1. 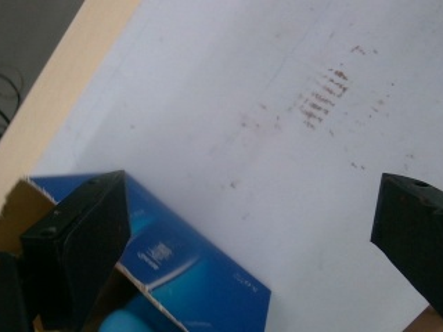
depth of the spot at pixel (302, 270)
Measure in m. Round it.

0.38

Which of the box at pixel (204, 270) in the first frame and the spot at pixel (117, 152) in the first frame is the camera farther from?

spot at pixel (117, 152) in the first frame

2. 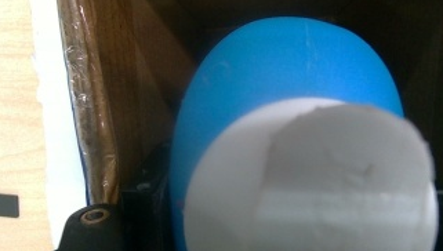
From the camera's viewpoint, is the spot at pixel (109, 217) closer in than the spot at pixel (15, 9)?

yes

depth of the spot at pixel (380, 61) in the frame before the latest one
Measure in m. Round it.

0.35

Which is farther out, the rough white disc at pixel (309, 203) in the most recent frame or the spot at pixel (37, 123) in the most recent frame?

spot at pixel (37, 123) in the most recent frame

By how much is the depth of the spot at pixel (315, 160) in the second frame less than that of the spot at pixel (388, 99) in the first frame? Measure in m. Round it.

0.29

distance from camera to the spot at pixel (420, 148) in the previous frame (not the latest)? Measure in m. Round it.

0.35

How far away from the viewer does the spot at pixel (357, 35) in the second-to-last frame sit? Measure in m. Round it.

0.36

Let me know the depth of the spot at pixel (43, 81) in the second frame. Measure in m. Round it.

0.24

